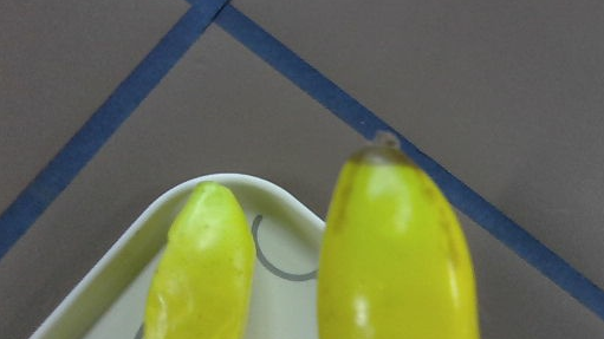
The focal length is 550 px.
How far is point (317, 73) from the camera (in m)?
0.216
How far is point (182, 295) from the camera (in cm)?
16.1
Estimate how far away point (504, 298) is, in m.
0.215
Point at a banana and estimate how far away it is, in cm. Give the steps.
Location: (200, 288)
Opposite edges: (146, 311), (245, 323)
Size in the image = √((245 − 146)² + (323 − 311)²) = 100 px
Physical size ≈ 2.9 cm
Depth = focal length × physical size / size in the image = 550 × 2.9 / 100 = 15.9 cm
